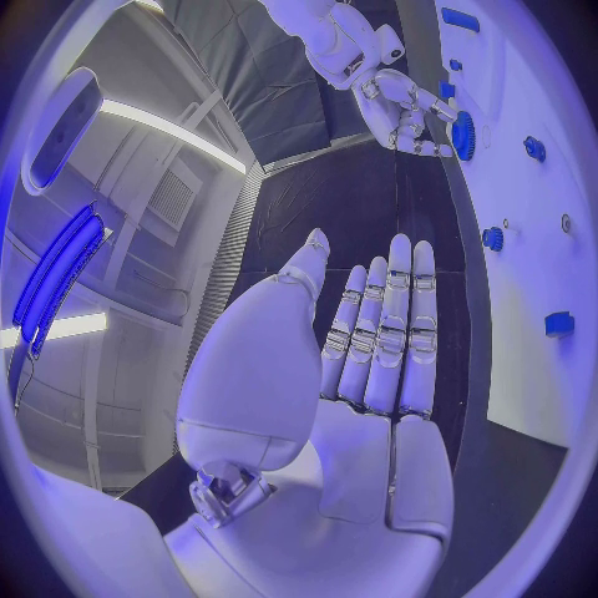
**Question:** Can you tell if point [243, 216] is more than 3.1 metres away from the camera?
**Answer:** nope

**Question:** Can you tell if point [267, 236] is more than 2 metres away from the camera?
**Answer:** nope

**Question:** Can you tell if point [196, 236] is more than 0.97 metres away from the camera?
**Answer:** yep

